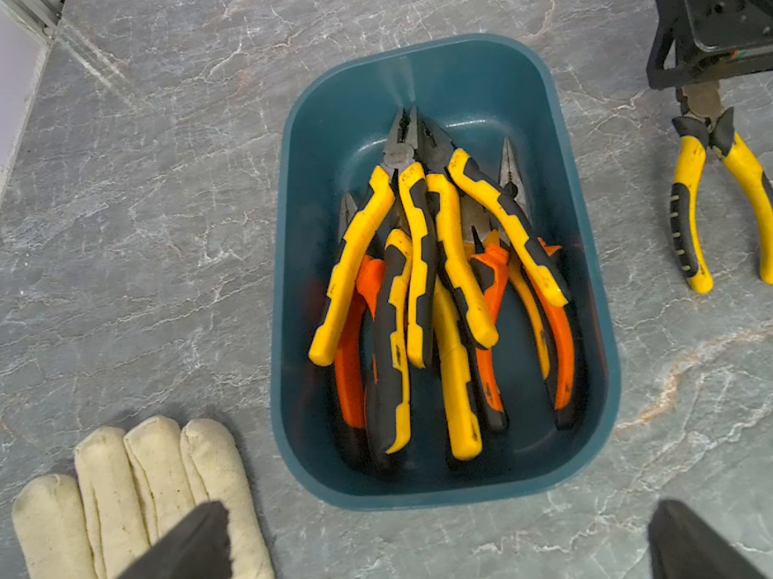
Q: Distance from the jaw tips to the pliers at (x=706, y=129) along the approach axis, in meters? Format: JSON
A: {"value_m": 0.182}
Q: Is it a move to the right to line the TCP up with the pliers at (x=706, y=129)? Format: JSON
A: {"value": true}
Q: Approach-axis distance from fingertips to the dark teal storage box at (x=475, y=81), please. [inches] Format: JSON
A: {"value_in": 10.6}
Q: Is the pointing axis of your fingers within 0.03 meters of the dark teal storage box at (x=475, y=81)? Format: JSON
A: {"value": false}
